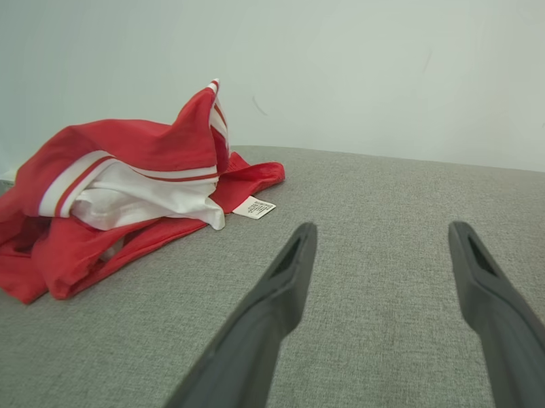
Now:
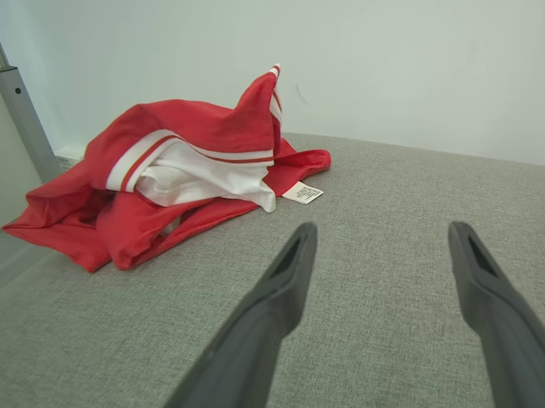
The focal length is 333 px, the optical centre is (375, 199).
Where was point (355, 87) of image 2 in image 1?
[312, 97]
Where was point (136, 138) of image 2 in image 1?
[70, 161]
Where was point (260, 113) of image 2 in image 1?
[199, 129]
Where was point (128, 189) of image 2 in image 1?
[63, 214]
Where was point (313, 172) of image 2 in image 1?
[266, 185]
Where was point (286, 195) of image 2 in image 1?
[237, 211]
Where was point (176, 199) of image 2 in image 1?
[116, 222]
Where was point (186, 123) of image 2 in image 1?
[121, 143]
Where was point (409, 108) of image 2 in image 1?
[368, 116]
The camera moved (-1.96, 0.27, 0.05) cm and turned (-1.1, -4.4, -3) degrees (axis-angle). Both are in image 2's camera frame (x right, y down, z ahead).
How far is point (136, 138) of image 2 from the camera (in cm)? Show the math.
In image 1: (70, 161)
Lens distortion: too large to triangulate
Depth ≈ 24.0 cm
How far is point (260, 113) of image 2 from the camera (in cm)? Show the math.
In image 1: (199, 129)
Lens distortion: small
Corrected for the turn = (199, 129) rotated by (1.1, 4.4, 3) degrees = (234, 117)
Parallax in x = 234 - 260 = -26 px
Pixels from centre = 234 - 375 = -141 px
Depth = (focal length · move right - pixels from centre · move ahead) / parallax = (333 · (-1.96) - (-141) · 0.05) / (-26) = (-652.68 - (-7.05)) / (-26) = -645.63 / (-26) = 24.8 cm
